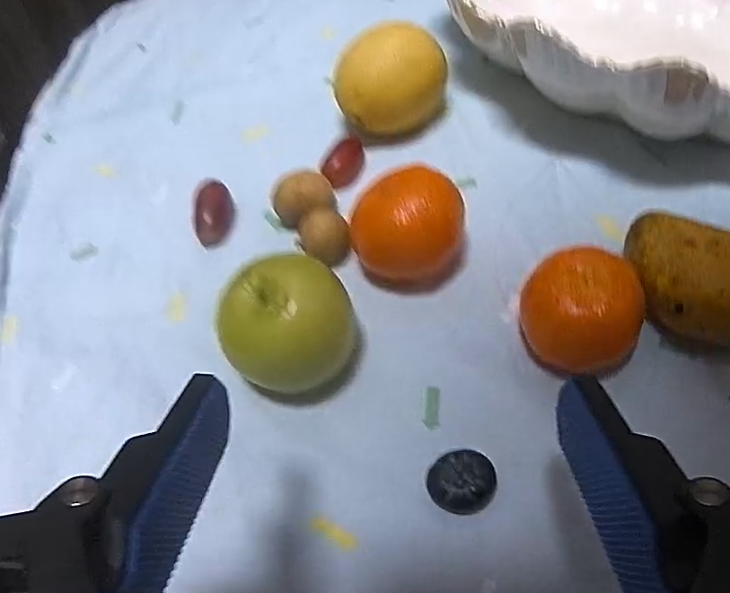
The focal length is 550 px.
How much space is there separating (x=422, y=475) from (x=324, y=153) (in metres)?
0.17

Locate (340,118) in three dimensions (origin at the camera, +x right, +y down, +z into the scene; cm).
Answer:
(-1.4, -9.7, 28.9)

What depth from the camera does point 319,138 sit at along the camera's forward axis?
28.2 cm

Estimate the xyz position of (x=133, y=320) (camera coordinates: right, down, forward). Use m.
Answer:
(-0.102, 0.012, 0.229)

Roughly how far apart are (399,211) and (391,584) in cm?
13.0

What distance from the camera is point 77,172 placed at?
0.960 feet

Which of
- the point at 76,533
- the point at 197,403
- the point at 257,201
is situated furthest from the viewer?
the point at 257,201

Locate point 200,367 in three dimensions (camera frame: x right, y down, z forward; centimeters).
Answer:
(-6.5, 2.9, 21.2)

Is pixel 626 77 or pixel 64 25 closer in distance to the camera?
pixel 626 77

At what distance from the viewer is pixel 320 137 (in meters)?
0.28

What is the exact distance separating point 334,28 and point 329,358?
265mm

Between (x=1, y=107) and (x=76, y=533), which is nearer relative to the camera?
(x=76, y=533)

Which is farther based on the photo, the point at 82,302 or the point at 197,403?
the point at 82,302

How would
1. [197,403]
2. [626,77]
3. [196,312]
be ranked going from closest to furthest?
[197,403]
[626,77]
[196,312]

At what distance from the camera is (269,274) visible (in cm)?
18.1

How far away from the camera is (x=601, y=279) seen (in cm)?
17.3

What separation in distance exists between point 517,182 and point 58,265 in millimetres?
233

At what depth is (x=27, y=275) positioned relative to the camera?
0.25 meters

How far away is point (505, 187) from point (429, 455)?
0.429 feet

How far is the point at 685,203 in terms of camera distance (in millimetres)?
224

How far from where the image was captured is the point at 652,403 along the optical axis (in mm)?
176

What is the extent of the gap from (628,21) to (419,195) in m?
0.24

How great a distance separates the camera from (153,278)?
0.24 m
